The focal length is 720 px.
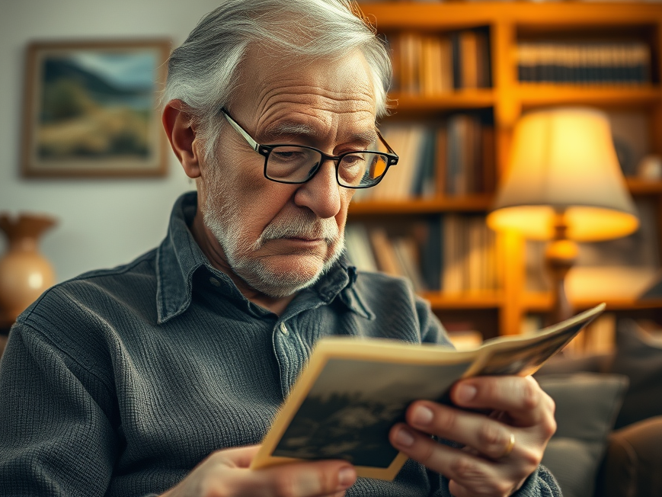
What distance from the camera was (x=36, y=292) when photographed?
107 inches

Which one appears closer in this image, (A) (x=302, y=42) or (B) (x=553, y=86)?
(A) (x=302, y=42)

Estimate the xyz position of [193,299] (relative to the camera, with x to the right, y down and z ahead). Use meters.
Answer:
(-0.20, 0.08, 1.06)

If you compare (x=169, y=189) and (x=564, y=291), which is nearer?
(x=564, y=291)

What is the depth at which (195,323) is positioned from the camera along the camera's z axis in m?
1.03

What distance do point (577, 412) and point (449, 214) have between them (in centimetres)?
141

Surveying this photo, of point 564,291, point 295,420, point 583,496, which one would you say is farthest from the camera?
point 564,291

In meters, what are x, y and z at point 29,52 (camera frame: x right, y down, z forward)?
(-1.34, -0.87, 3.15)

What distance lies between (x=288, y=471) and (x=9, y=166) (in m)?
2.89

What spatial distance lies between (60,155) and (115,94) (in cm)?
36

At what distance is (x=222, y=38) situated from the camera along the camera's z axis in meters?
1.11

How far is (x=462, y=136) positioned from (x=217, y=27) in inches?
74.2

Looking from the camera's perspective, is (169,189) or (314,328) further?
(169,189)

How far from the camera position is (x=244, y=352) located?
1.02 meters

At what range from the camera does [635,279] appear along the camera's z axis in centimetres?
291

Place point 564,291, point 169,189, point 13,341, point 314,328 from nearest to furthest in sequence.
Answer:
point 13,341
point 314,328
point 564,291
point 169,189

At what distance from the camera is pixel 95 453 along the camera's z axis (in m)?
0.87

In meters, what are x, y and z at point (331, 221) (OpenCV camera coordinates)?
(0.00, -0.04, 1.10)

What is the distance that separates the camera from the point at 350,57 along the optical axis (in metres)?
1.11

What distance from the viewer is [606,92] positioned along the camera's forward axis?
284 centimetres

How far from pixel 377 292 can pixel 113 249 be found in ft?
6.85

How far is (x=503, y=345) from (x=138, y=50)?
2867mm

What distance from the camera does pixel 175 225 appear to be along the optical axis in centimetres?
114
